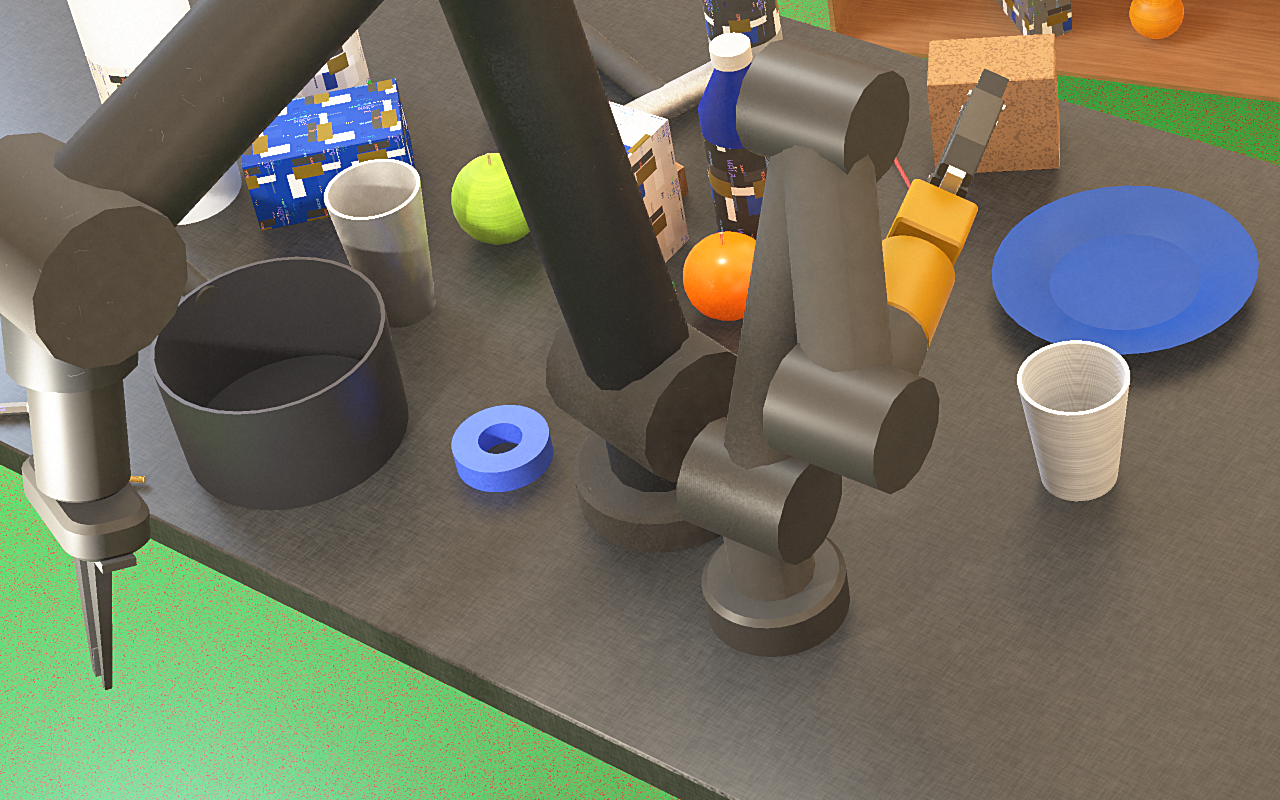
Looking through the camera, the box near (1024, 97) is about two hundred thirteen centimetres away.
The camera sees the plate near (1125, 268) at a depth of two hundred six centimetres.
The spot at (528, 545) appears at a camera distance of one hundred ninety-five centimetres.
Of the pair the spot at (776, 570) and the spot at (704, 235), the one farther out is the spot at (704, 235).
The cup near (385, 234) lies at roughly two hundred seven centimetres from the camera.
